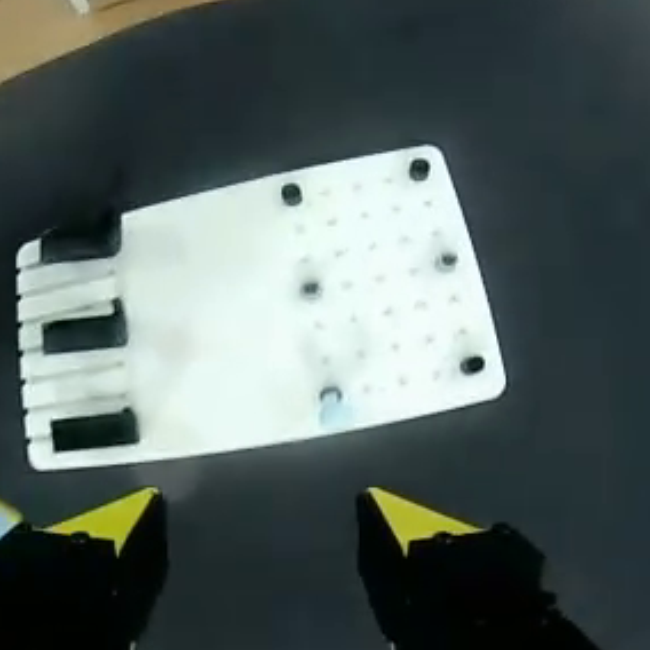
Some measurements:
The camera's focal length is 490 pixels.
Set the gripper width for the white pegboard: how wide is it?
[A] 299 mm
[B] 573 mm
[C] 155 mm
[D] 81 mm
C
